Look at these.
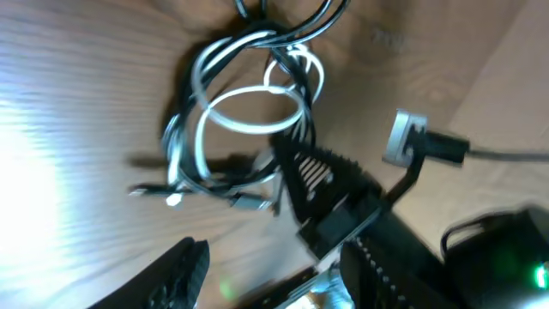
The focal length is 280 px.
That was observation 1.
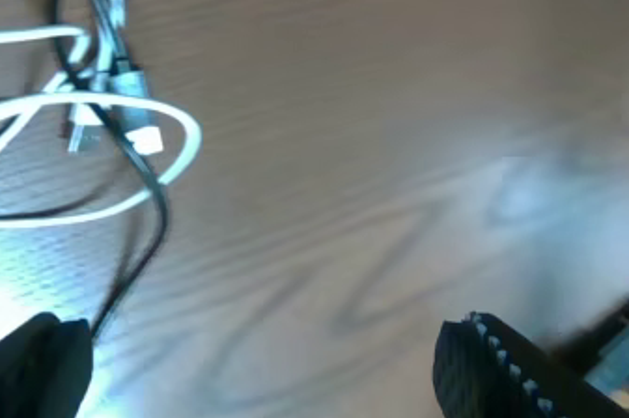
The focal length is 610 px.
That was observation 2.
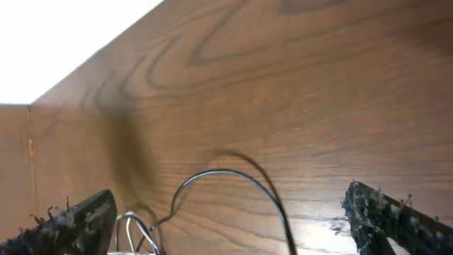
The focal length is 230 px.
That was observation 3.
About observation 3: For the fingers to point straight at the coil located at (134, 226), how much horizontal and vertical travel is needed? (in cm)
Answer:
left by 17.0 / down by 27.8
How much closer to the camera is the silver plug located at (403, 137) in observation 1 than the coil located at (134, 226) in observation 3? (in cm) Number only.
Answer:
22.5
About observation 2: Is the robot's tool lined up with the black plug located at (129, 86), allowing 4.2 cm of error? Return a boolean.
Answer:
false
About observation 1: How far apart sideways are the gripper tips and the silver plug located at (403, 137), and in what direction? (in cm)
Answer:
right by 9.4
